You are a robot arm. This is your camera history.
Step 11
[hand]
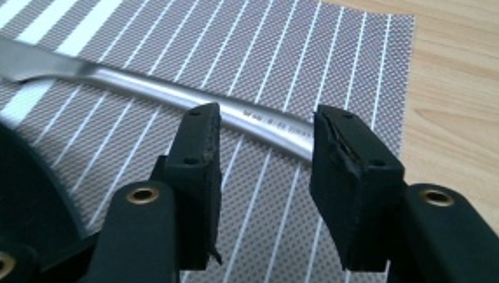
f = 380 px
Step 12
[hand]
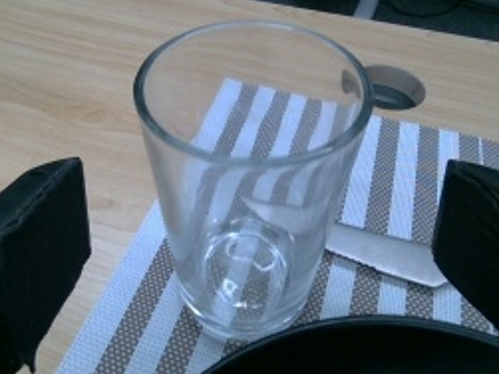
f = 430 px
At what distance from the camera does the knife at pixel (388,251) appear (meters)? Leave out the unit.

0.20

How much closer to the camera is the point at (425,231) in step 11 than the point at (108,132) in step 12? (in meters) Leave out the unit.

0.19

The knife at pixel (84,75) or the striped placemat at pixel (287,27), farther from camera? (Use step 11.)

striped placemat

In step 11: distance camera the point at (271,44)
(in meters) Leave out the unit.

0.19

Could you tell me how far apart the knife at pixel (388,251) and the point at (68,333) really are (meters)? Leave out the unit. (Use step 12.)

0.15

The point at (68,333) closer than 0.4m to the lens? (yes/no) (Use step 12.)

Yes.

